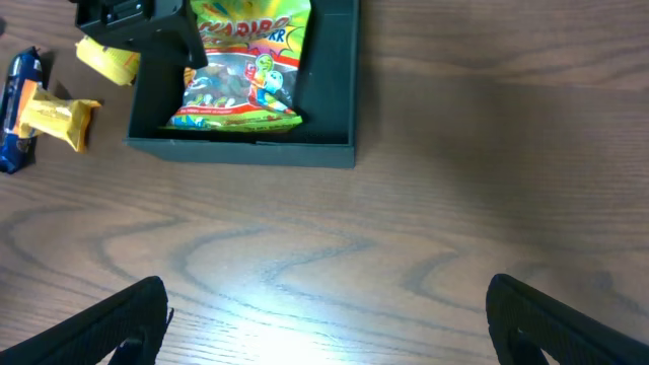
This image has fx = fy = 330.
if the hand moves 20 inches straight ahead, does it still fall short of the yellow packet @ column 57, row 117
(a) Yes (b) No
b
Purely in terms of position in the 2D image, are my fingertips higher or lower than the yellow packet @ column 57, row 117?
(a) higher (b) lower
b
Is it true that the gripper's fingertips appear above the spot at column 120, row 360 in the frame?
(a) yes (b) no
a
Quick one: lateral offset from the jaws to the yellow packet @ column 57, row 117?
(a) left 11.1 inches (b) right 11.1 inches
a
